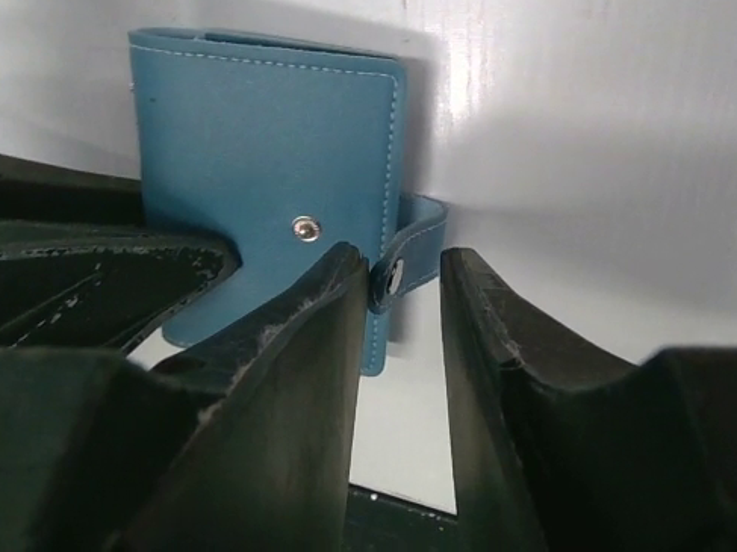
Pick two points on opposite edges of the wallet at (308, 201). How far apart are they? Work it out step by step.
Actual span ≈ 9.1 cm
Endpoints: (144, 201), (438, 201)
Apparent span = 438 − 144 = 294 px
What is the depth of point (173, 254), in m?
0.164
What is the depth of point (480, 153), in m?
0.168
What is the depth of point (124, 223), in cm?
18.5
